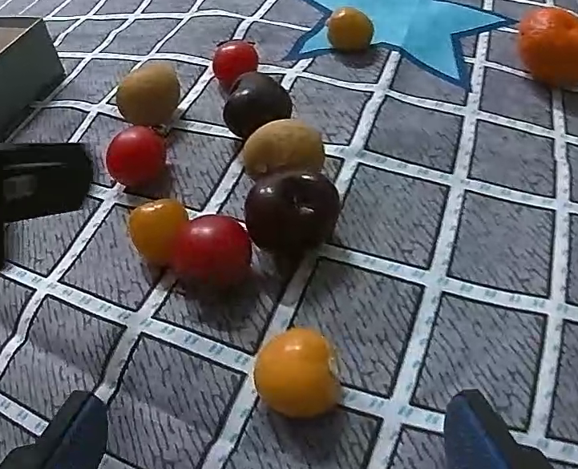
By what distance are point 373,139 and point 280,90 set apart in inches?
1.55

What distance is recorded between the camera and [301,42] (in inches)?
9.02

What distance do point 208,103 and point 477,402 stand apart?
0.161 meters

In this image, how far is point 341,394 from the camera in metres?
0.127

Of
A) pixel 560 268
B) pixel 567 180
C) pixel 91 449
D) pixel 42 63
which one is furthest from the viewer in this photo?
pixel 42 63

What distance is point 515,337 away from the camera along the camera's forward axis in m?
0.132

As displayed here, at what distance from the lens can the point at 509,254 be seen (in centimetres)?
15.0

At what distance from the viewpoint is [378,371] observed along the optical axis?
5.13 inches

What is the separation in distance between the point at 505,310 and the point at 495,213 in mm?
38

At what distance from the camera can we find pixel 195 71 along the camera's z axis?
0.726 feet

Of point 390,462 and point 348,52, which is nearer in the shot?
point 390,462

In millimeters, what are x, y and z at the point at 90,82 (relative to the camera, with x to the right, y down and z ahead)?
(-98, -78, 226)

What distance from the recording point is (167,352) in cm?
13.6

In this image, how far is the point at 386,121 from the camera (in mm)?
188

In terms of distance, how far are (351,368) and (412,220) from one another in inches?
2.21

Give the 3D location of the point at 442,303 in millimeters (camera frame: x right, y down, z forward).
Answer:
(46, 20, 141)

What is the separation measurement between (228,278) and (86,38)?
0.663 ft

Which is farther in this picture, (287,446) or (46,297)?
(46,297)

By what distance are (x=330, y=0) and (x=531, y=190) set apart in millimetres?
163

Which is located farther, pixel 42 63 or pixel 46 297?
pixel 42 63

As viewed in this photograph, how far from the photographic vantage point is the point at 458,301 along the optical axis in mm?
141

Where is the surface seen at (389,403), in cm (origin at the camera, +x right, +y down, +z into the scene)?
(2.7, 4.5, 12.4)

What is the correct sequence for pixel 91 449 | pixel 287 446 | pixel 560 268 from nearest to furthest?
pixel 91 449
pixel 287 446
pixel 560 268
